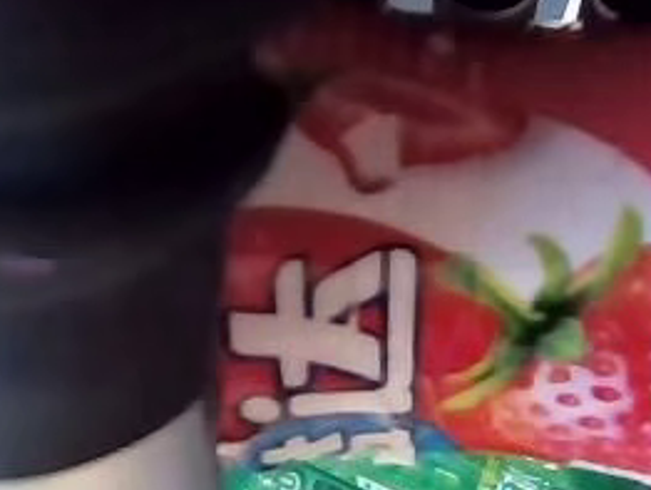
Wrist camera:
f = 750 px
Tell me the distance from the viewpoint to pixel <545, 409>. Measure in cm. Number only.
8.6
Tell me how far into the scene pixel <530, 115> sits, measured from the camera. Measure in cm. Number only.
8.3
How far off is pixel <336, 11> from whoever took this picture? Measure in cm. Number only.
8.9
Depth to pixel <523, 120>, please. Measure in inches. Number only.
3.3
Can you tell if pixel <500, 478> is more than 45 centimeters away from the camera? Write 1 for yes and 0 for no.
0
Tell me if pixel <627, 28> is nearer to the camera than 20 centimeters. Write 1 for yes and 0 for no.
1
